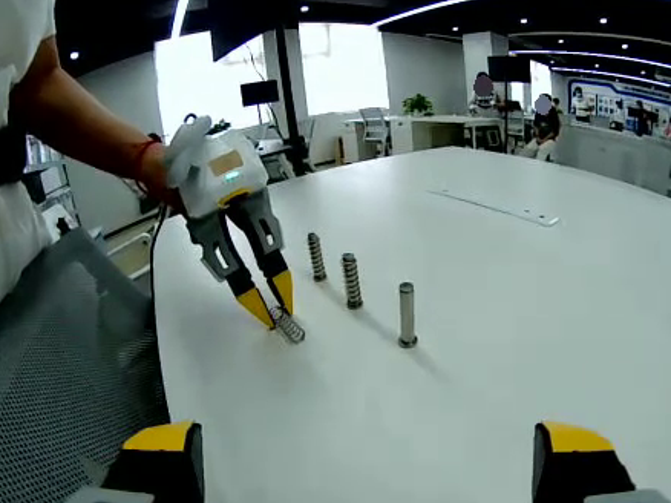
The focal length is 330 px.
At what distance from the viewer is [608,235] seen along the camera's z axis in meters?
0.393

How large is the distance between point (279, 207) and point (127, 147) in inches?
17.22

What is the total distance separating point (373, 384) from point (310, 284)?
0.572ft

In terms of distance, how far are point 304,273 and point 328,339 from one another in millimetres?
137

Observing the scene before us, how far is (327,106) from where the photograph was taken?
492.0 centimetres

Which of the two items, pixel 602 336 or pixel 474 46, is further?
pixel 474 46

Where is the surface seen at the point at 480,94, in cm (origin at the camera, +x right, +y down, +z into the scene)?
(191.0, -221.0, 374.6)

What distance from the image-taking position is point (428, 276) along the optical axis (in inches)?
14.27

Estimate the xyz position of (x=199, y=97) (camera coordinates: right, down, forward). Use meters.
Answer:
(-1.969, -2.206, 3.957)

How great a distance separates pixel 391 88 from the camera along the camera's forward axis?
206.99 inches

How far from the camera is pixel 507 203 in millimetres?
561

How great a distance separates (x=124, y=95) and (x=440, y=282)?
491.7 cm

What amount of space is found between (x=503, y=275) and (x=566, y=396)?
184 millimetres

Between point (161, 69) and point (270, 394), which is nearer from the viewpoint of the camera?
point (270, 394)

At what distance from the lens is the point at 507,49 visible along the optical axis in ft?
15.463

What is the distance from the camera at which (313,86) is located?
4718mm

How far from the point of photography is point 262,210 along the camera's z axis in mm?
307

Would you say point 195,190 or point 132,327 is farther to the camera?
point 132,327

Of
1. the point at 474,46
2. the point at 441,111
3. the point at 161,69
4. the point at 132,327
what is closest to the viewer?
the point at 132,327

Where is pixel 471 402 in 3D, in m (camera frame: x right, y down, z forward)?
(0.095, 0.107, 0.197)

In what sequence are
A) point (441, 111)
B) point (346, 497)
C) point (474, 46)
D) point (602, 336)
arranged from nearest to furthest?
point (346, 497)
point (602, 336)
point (474, 46)
point (441, 111)

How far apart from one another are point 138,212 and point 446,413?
485.2cm

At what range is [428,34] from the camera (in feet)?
16.879
